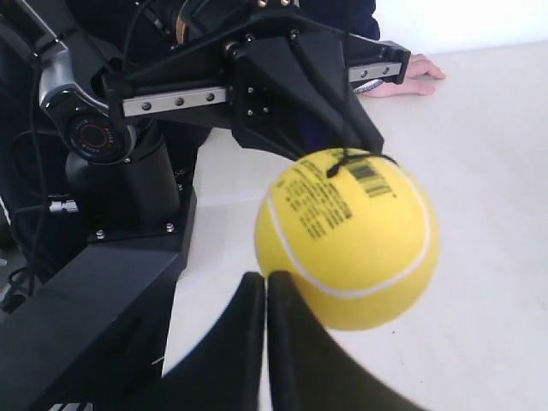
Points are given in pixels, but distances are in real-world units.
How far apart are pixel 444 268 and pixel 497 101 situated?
394 millimetres

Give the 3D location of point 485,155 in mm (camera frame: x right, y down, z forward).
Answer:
(278, -42, 555)

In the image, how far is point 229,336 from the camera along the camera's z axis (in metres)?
0.082

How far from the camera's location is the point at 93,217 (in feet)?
1.423

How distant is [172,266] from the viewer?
418mm

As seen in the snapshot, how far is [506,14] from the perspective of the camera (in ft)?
2.656

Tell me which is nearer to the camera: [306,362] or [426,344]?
[306,362]

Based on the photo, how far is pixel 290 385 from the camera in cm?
6.5

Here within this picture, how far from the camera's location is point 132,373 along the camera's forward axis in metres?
0.388

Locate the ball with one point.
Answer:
(347, 239)

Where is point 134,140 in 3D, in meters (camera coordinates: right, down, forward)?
(-0.122, -0.041, 0.371)

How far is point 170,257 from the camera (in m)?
0.418

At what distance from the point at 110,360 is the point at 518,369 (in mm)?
334

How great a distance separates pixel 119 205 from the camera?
0.420 m

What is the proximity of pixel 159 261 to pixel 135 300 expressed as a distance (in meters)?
0.042

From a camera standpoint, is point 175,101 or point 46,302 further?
point 46,302

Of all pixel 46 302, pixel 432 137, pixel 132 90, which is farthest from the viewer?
pixel 432 137

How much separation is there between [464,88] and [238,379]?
76.7 centimetres
